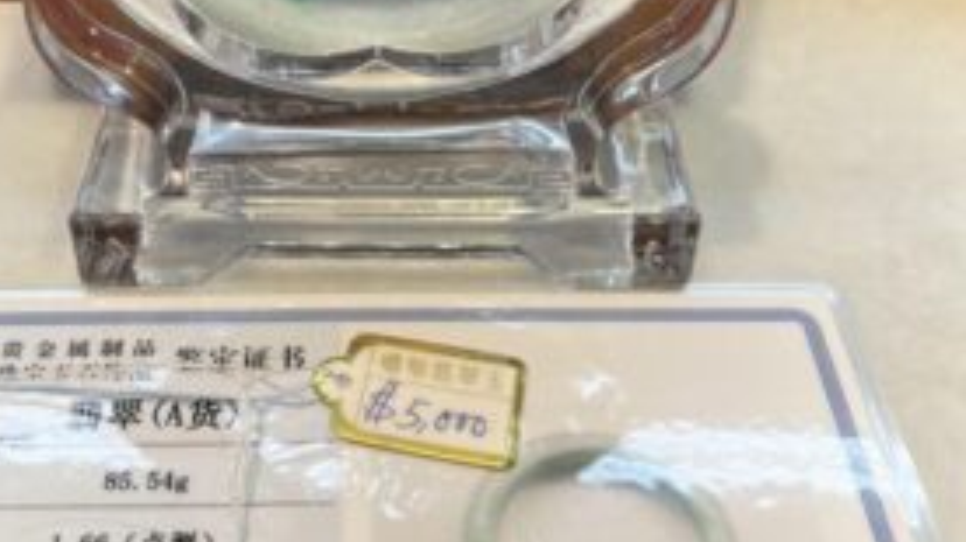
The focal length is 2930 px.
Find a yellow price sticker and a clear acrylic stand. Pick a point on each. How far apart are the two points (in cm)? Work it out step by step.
Yellow price sticker: pixel (425, 400), depth ≈ 29.2 cm
Clear acrylic stand: pixel (397, 134), depth ≈ 31.2 cm
Offset across the image ≈ 2.7 cm
Depth offset = 31.2 - 29.2 = 2.0 cm
Distance = √(offset across the image² + depth offset²) = √(2.7² + 2.0²) = 3.4 cm
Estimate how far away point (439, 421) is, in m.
0.289
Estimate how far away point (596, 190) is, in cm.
31.1
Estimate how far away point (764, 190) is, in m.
0.331
